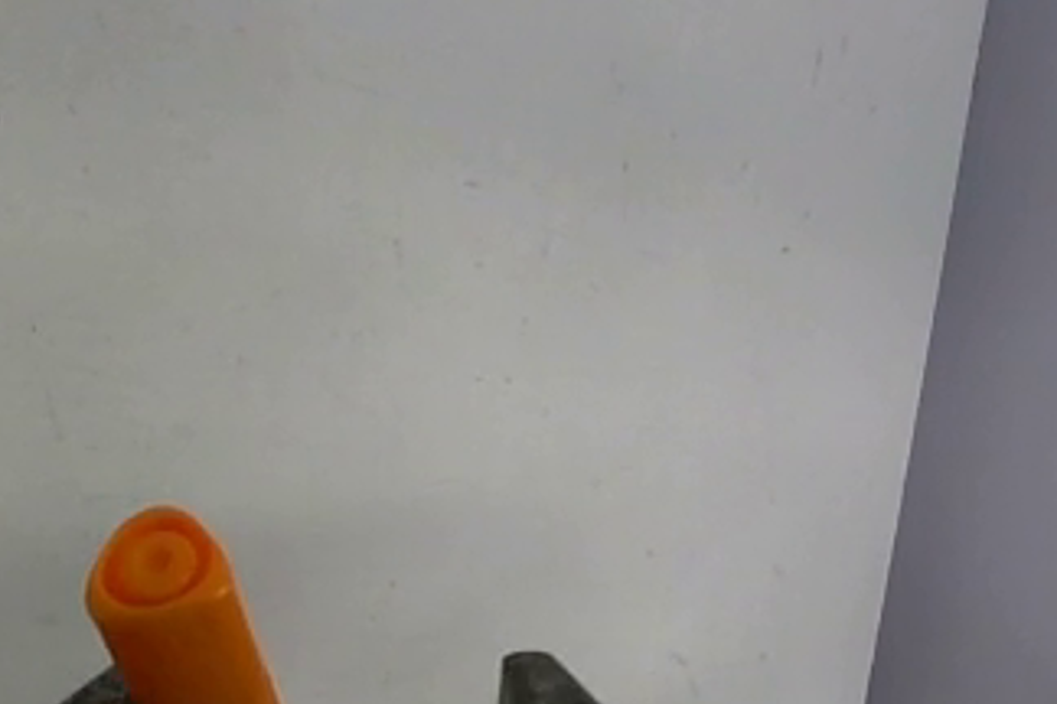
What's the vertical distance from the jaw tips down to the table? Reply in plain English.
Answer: I'd estimate 114 millimetres.
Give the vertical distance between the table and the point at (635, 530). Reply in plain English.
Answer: Its height is 0 millimetres.
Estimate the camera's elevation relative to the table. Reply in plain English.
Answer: The camera is at 207 millimetres.
